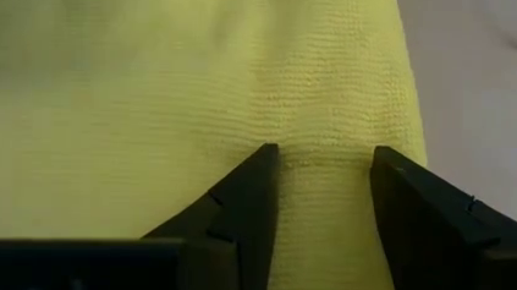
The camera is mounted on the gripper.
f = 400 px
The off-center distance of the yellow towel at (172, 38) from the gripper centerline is 4.7 cm to the left.
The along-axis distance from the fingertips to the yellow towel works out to 2.8 cm.
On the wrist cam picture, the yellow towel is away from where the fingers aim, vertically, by 3.0 cm up.
